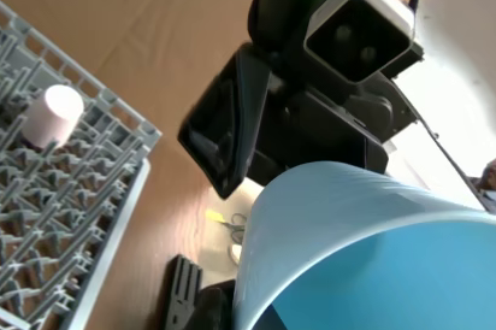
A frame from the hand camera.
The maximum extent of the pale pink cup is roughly 10.7 cm.
